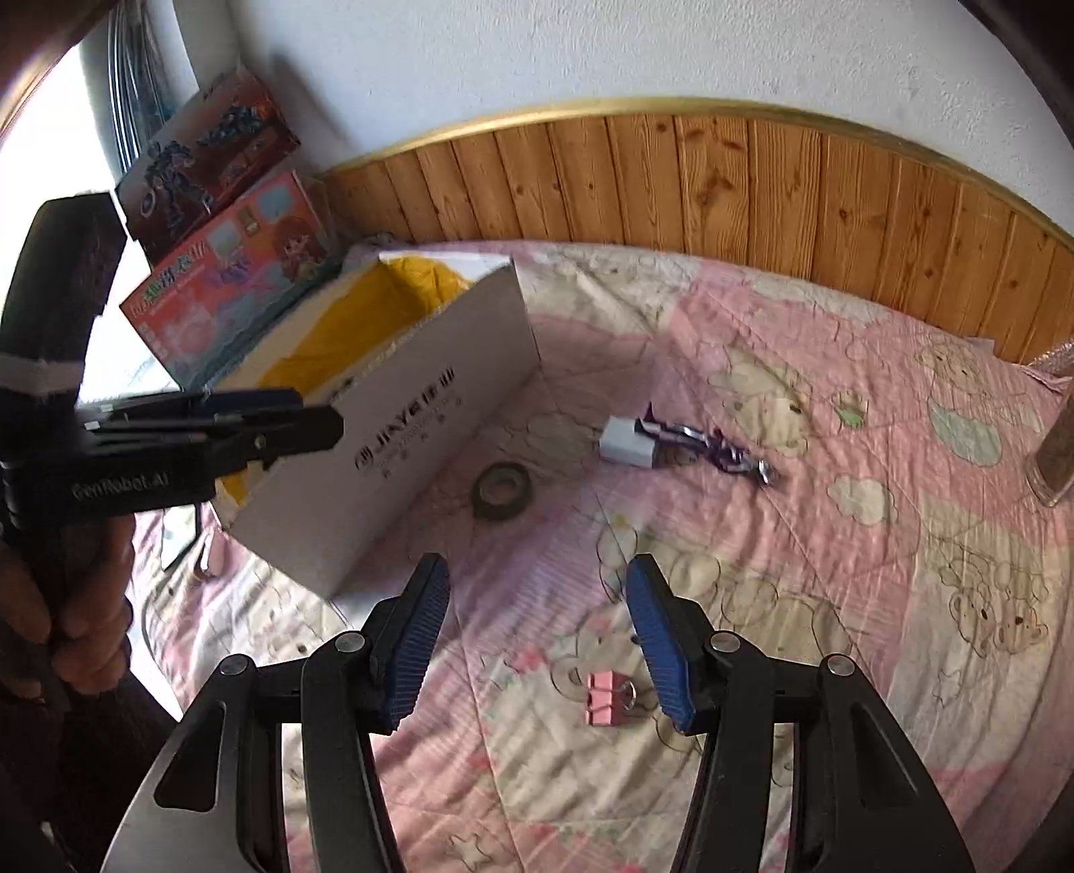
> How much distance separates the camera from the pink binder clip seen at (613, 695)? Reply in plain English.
It's 20.0cm away.
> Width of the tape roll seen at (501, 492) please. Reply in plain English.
It measures about 5.0cm.
